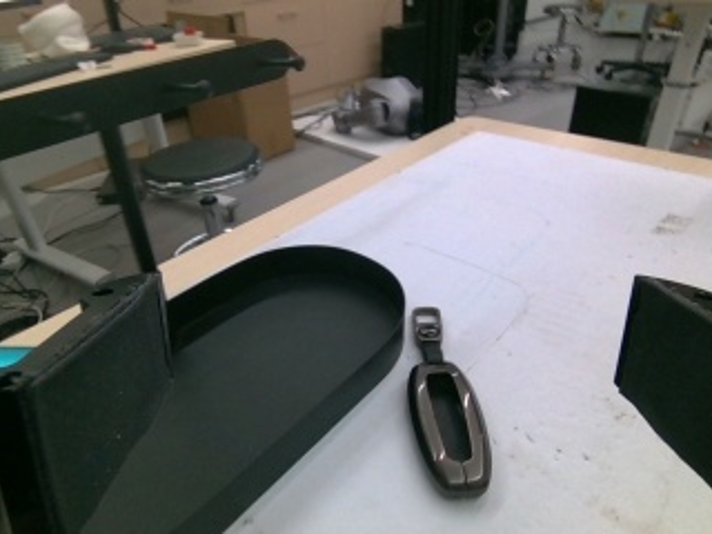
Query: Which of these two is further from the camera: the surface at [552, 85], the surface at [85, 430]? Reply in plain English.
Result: The more distant is the surface at [552, 85].
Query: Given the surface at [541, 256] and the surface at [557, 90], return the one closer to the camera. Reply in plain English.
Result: The surface at [541, 256] is nearer the lens.
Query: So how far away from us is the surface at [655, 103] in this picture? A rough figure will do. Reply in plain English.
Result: It's roughly 1.83 m from the lens.
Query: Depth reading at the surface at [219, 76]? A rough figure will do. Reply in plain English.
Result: The depth is 0.29 m.
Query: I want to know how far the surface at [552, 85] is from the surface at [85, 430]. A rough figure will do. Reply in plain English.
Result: I get 3.86 m.
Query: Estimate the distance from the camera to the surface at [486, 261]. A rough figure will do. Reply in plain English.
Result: Depth: 0.44 m.
